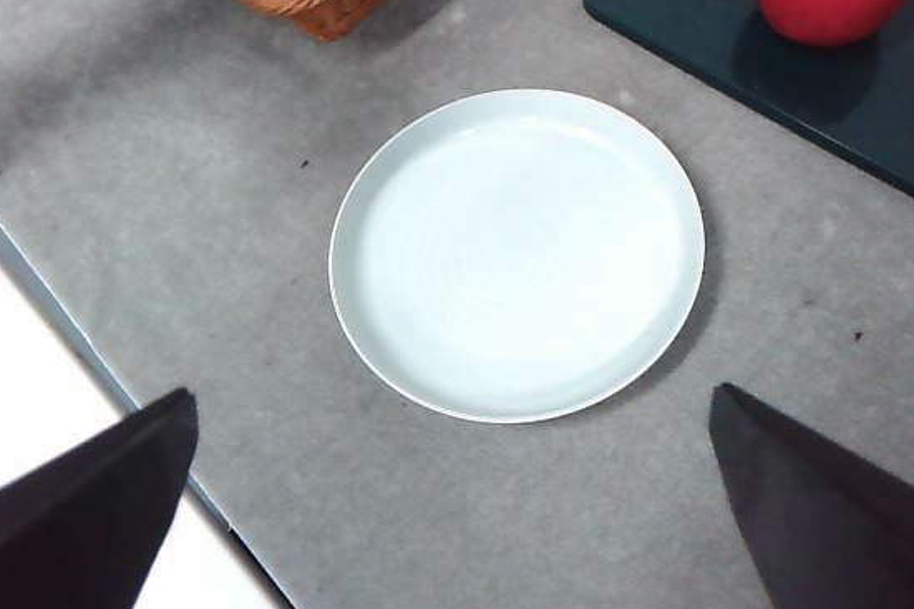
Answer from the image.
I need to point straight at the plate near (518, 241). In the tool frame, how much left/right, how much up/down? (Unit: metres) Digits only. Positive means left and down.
(-0.034, 0.073)
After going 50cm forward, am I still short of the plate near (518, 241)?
Nope
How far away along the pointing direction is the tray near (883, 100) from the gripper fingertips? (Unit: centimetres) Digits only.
27.7
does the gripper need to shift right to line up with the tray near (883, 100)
Yep
